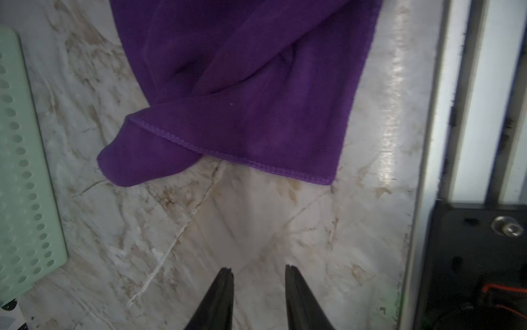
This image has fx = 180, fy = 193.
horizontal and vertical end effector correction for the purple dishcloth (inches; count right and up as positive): [+0, +3]
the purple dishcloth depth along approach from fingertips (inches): 4
